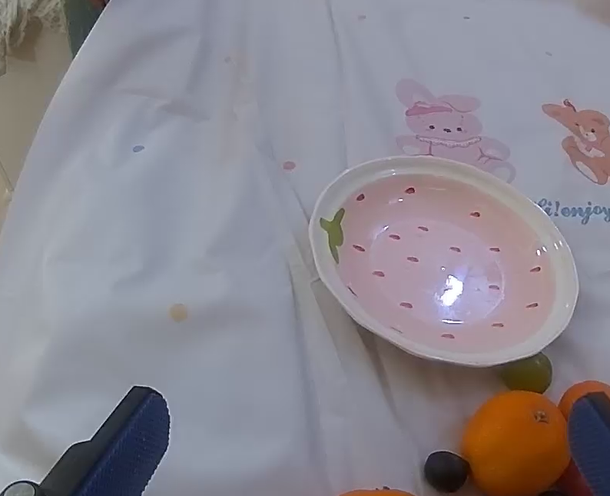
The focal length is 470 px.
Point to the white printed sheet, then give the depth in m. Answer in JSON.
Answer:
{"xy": [248, 151], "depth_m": 0.386}

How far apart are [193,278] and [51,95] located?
0.64 metres

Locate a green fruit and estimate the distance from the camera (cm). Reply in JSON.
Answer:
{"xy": [523, 374], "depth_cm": 26.4}

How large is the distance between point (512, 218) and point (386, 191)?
0.11 metres

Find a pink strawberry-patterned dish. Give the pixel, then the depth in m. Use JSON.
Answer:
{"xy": [548, 248], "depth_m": 0.332}

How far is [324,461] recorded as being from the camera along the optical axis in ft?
0.75

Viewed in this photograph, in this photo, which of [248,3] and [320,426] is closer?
[320,426]

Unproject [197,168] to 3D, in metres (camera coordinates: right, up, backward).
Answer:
(-0.087, 0.063, -0.369)

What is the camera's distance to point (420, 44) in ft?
1.78

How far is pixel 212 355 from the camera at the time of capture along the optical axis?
262 mm

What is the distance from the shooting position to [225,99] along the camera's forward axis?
0.44 metres

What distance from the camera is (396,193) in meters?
0.38

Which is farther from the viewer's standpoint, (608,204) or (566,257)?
(608,204)

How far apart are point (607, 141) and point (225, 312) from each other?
0.44 m

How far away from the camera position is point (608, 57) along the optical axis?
0.58 m

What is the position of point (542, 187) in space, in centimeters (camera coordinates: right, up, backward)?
(21.5, 5.7, -39.1)

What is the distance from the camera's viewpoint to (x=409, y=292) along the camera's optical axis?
32.0 cm

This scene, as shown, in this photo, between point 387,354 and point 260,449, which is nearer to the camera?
point 260,449

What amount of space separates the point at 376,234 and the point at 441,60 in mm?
294

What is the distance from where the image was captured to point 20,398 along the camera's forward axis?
23.8 centimetres
